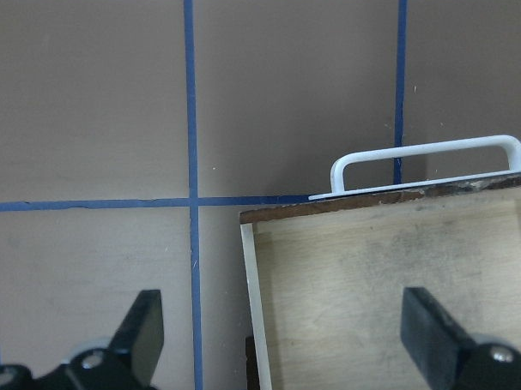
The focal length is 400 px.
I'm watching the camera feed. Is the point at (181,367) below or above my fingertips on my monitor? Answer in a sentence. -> The point at (181,367) appears below the fingertips in the 2D image.
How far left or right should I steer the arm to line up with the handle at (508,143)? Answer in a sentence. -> Compared with the fingertips, the handle at (508,143) sits off to the side by 7.8 inches to the right.
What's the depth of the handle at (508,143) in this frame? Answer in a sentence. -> The distance from the camera to the handle at (508,143) is 13.3 inches.
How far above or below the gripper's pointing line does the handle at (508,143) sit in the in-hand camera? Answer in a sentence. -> The up/down offset of the handle at (508,143) from the tool axis, in the gripper's frame, is 1.8 inches up.
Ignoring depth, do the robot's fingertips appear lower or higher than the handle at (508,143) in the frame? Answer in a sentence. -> In the frame, the robot's fingertips appear lower than the handle at (508,143).
